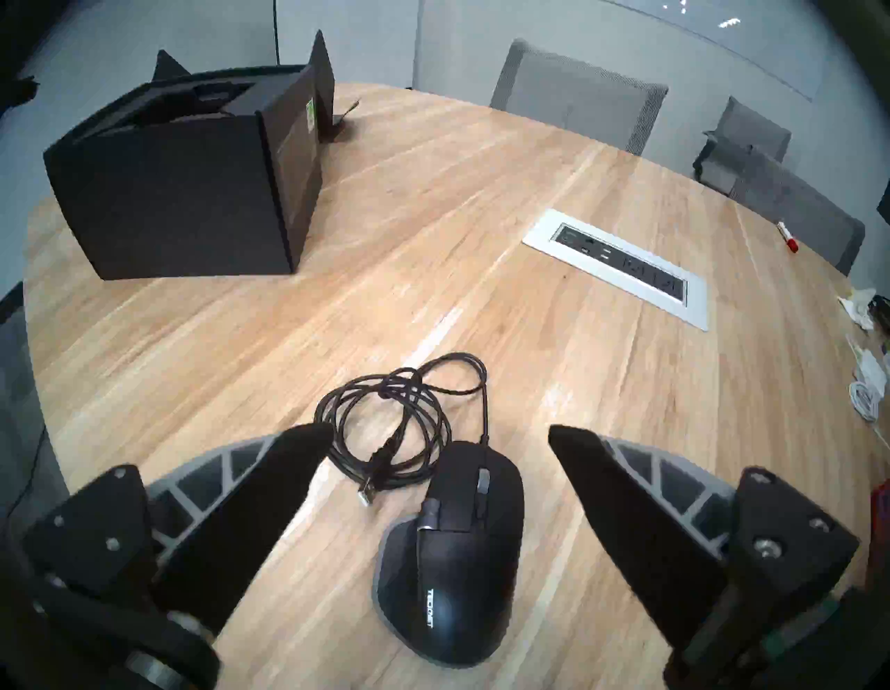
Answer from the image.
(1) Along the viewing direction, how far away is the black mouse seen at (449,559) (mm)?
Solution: 156 millimeters
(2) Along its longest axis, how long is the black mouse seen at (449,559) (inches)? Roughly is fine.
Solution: 5 inches
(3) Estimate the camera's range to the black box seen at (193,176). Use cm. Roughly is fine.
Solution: 24 centimeters
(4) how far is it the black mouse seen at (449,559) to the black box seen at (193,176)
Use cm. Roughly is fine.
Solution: 33 centimeters
